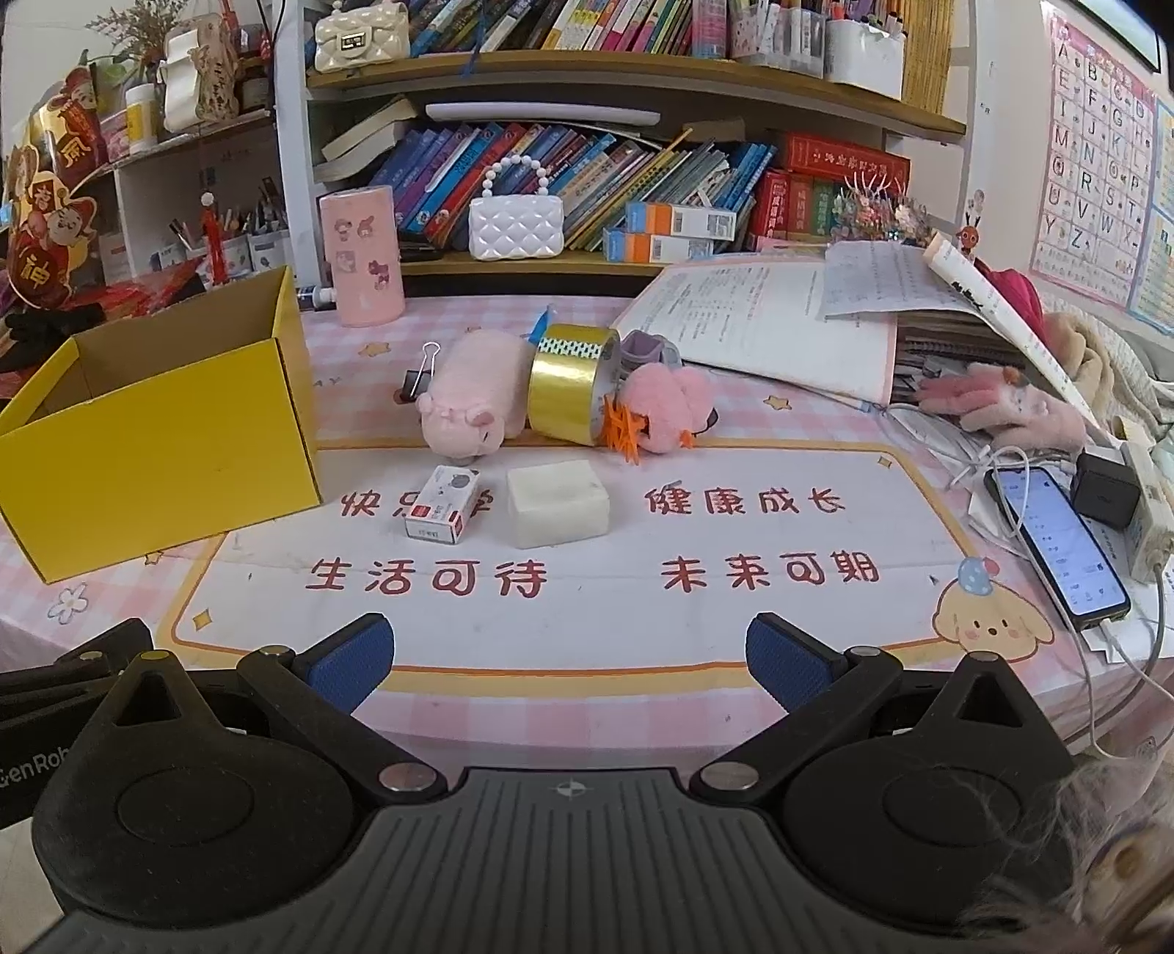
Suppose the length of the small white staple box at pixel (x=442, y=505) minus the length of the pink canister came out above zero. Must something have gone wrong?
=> yes
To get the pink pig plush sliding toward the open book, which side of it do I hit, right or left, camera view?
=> left
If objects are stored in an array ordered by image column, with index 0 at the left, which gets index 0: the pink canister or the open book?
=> the pink canister
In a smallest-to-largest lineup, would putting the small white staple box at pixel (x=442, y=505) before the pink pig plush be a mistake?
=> no
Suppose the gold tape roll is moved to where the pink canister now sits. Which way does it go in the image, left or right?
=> left
